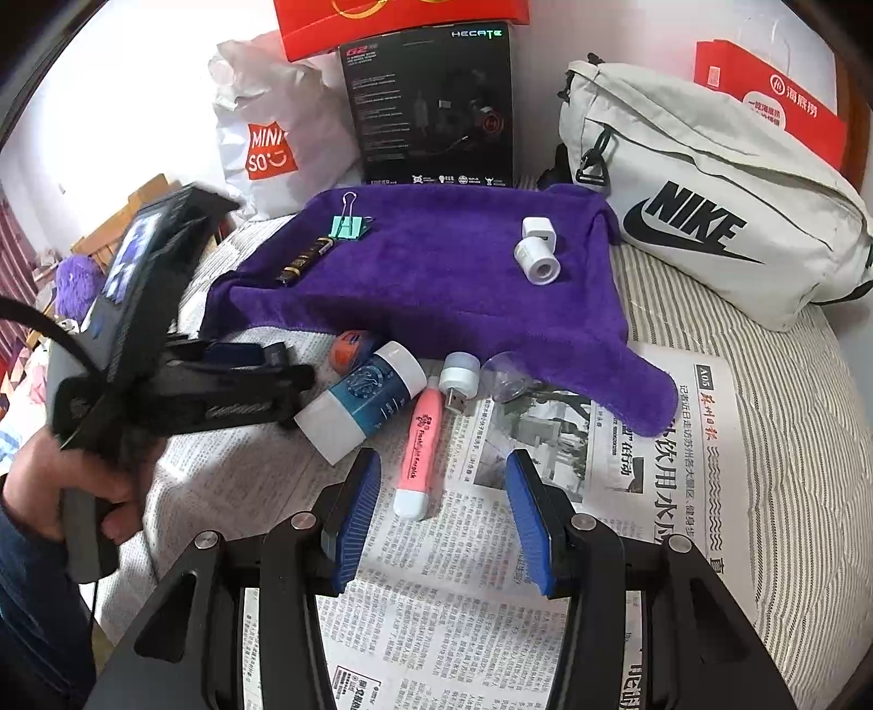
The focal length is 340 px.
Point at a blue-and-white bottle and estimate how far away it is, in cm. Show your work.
Pixel: (363, 402)
Endpoints: (310, 443), (416, 361)
Size in the image = √((416 - 310)² + (443 - 361)²) = 134 px
True size ≈ 7.4 cm
Distance from the camera = focal length · true size / size in the image = 340 · 7.4 / 134 = 18.8 cm
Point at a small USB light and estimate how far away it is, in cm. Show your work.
Pixel: (459, 380)
Endpoints: (454, 412), (463, 352)
Size in the image = √((463 - 454)² + (412 - 352)²) = 61 px
True size ≈ 3.6 cm
Distance from the camera = focal length · true size / size in the image = 340 · 3.6 / 61 = 20.1 cm
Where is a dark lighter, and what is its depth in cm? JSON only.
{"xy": [303, 262], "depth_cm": 30.7}
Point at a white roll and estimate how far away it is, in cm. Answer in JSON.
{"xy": [538, 262], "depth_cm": 24.2}
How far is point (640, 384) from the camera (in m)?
0.166
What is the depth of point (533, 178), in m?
0.424
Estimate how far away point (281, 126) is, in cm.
28.8
